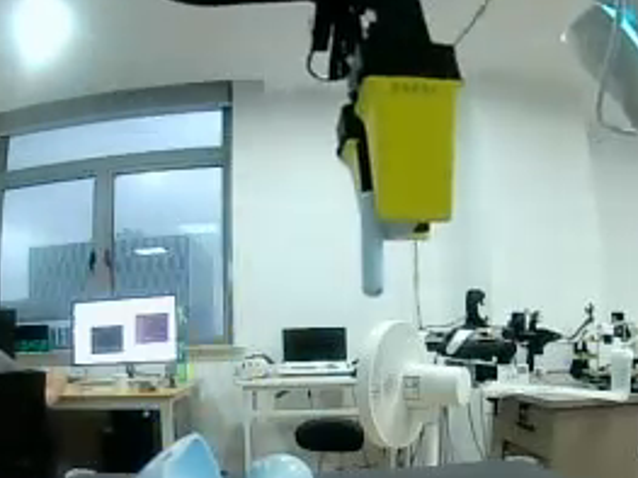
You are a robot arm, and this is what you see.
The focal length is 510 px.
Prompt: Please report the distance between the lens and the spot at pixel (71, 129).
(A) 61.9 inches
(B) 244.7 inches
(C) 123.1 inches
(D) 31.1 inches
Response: (C)

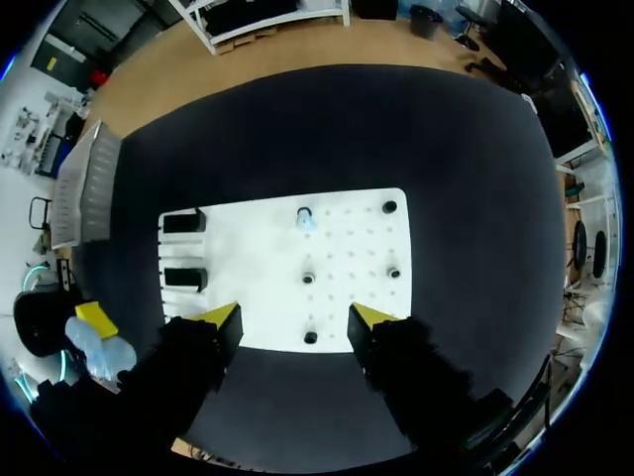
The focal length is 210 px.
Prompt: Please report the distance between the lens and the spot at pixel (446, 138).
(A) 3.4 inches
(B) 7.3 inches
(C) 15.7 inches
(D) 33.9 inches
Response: (B)

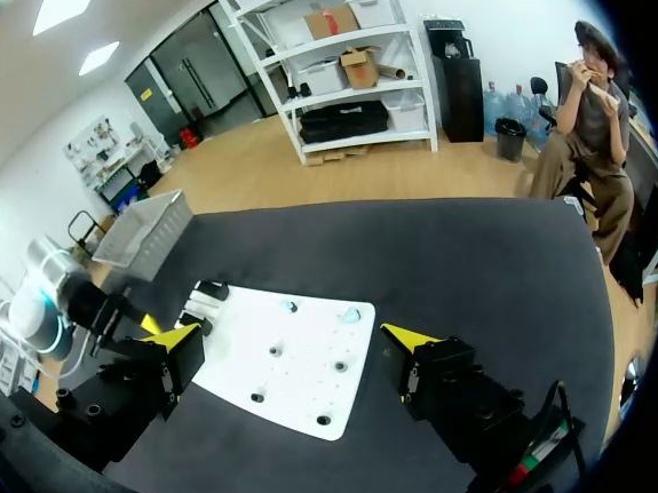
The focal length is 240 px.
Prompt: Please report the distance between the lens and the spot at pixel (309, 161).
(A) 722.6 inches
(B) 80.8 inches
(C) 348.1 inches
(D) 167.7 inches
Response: (B)

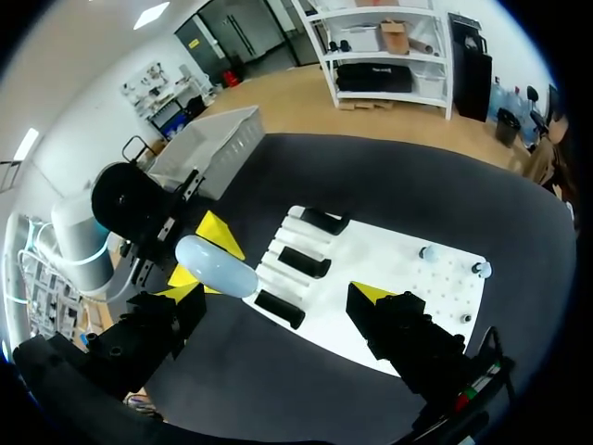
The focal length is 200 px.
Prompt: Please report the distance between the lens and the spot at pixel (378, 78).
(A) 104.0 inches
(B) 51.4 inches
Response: (B)

